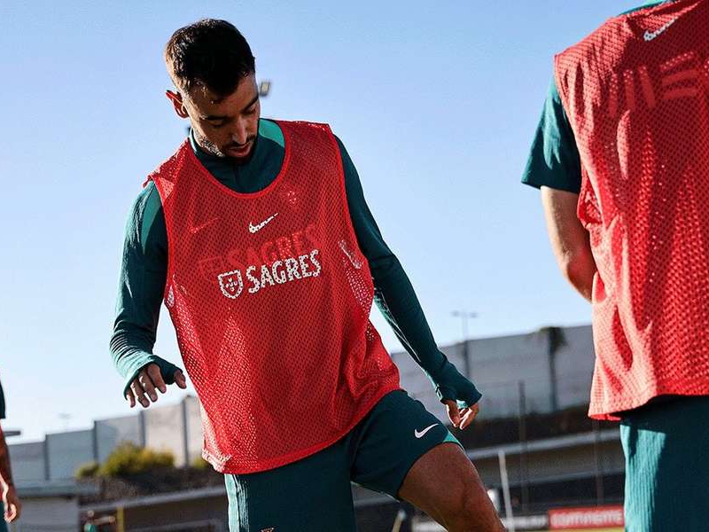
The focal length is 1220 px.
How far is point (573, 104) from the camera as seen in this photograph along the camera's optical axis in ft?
10.3

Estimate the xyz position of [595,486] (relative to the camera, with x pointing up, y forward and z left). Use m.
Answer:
(-8.44, 46.98, -9.22)

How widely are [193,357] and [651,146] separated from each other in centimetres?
242

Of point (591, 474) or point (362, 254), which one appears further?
point (591, 474)

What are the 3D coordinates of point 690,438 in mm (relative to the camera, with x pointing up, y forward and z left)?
(-404, 2874, -788)

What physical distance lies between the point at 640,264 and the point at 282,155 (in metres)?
2.25

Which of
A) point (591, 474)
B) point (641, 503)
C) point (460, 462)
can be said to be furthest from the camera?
point (591, 474)

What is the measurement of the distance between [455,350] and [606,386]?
63.3 meters

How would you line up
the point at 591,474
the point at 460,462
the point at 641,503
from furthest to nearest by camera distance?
the point at 591,474, the point at 460,462, the point at 641,503

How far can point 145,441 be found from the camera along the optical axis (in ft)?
247

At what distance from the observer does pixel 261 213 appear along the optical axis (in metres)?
4.82

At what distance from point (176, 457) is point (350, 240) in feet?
227

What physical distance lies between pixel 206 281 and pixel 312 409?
659mm

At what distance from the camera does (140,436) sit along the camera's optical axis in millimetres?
75574

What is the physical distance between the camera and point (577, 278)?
3.27 m

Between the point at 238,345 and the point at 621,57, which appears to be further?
the point at 238,345

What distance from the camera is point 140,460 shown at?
66533 mm

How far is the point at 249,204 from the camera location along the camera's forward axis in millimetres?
4838

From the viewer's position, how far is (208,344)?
4.79 metres

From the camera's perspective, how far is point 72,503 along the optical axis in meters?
55.4

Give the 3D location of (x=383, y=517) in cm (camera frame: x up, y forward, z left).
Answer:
(-976, 4746, -112)

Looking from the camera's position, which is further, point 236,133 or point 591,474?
point 591,474

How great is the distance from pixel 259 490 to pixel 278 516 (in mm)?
134
